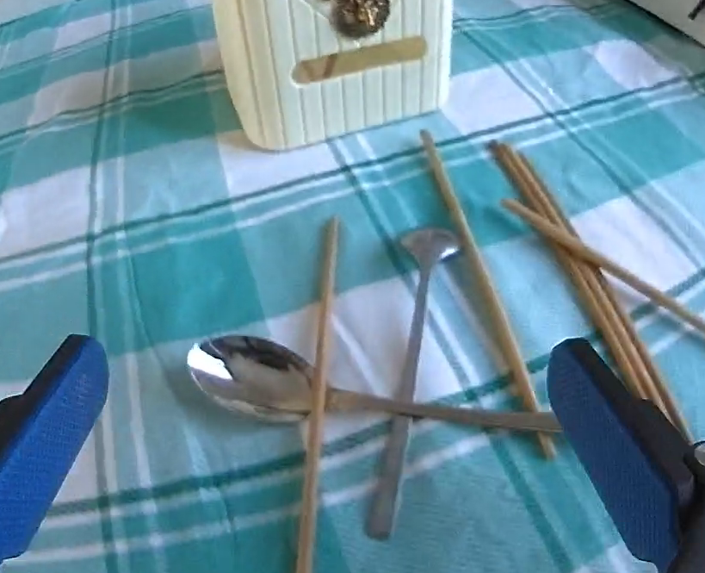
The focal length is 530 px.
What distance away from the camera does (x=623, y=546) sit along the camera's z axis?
0.186m

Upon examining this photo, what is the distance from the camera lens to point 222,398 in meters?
0.229

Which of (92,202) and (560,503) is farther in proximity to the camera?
(92,202)

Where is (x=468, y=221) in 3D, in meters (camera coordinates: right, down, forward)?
(0.069, -0.037, 0.310)

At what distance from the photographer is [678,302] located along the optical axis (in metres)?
0.256

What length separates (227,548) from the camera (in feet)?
0.654

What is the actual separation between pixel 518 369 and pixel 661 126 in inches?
10.34

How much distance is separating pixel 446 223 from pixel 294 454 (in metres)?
0.159

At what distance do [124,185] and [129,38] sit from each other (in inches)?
10.57

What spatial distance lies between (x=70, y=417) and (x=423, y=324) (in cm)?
18.7

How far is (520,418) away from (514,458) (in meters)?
0.019

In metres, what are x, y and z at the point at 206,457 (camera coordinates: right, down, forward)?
(-0.064, 0.079, 0.225)

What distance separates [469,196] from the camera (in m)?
0.323

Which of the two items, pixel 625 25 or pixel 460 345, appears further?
pixel 625 25

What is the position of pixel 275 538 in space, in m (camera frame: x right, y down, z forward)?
(-0.030, 0.106, 0.202)

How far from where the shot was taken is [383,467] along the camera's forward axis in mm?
221

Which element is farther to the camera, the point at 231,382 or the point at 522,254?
the point at 522,254

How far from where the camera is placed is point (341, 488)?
0.711 ft

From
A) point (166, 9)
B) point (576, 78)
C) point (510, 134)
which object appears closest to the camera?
point (510, 134)

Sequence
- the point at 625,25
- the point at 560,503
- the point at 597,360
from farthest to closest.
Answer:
the point at 625,25 > the point at 560,503 > the point at 597,360

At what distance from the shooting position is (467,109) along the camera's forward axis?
384 mm

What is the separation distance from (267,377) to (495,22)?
1.402ft

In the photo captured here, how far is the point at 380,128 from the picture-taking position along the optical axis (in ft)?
1.228
